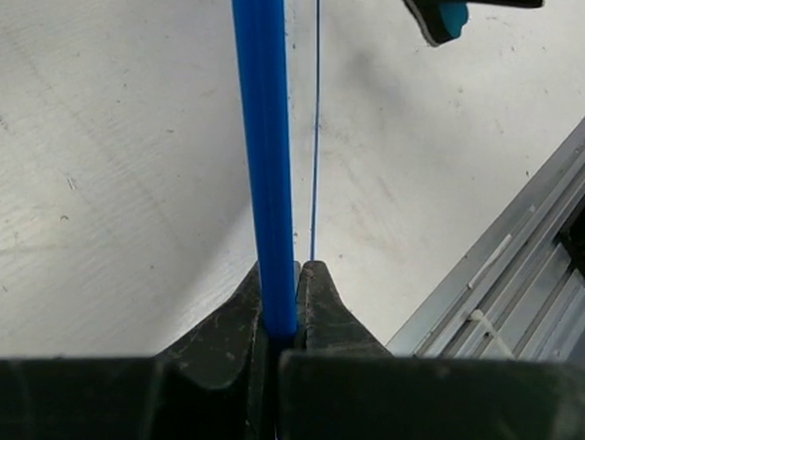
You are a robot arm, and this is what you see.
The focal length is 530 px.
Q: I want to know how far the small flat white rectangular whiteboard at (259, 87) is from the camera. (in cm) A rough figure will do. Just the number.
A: 6
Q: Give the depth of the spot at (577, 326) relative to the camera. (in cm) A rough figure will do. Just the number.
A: 47
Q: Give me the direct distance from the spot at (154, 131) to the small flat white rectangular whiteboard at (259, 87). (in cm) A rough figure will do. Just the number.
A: 27
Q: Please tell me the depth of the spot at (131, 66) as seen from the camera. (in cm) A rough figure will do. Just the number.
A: 32
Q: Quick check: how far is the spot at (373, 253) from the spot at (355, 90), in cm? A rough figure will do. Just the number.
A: 13
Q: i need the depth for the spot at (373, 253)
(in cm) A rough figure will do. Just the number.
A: 38
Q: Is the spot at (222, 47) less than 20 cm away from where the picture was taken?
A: No.
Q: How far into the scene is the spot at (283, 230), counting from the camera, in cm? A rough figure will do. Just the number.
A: 8
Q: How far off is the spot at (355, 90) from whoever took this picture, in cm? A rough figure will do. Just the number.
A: 40
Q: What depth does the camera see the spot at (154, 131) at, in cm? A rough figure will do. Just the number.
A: 32
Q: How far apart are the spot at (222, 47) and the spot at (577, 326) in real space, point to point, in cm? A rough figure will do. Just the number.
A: 39
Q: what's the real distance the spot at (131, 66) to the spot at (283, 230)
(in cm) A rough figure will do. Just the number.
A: 28
